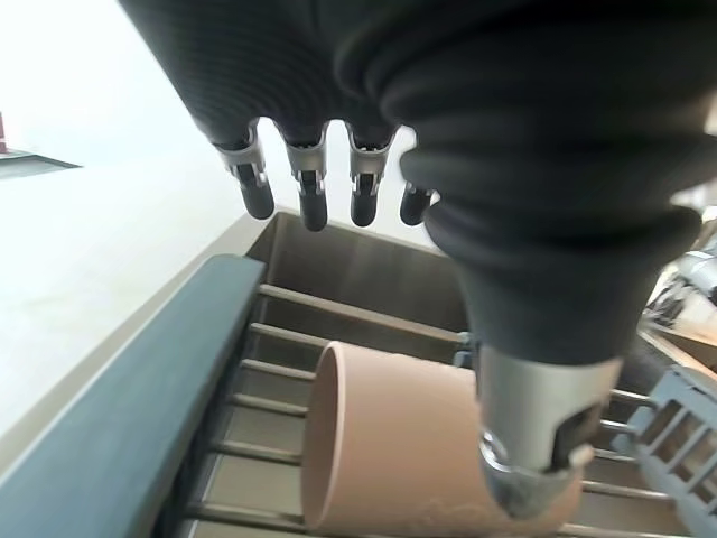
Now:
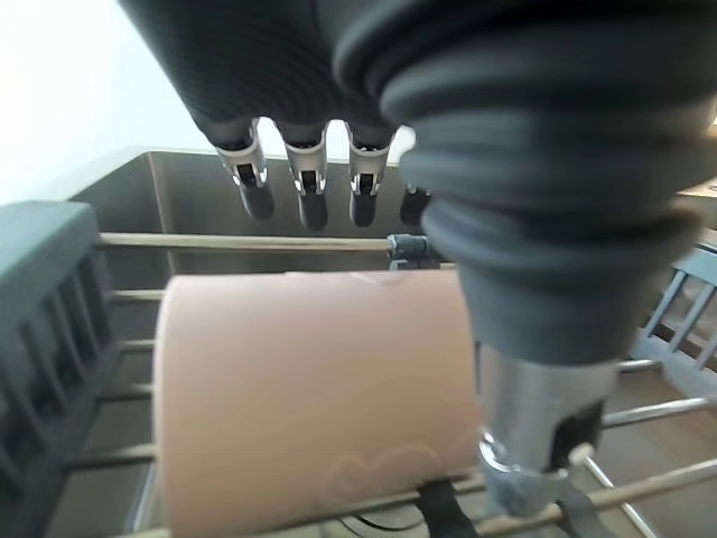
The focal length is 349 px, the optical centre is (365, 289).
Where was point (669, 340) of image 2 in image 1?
[684, 480]
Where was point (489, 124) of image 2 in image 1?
on the gripper
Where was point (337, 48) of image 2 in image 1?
on the gripper
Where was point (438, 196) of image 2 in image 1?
on the gripper
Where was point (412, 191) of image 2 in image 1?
on the gripper
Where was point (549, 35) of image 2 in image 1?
on the gripper
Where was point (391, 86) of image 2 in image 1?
on the gripper
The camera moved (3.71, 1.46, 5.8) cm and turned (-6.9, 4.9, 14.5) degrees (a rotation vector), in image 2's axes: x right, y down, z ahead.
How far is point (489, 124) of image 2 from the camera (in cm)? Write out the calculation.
Match in image 1: it moves with the camera, so can't triangulate
Depth ~ 4.7 cm
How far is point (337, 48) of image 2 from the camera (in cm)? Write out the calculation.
Match in image 1: it moves with the camera, so can't triangulate
Depth ~ 5.8 cm
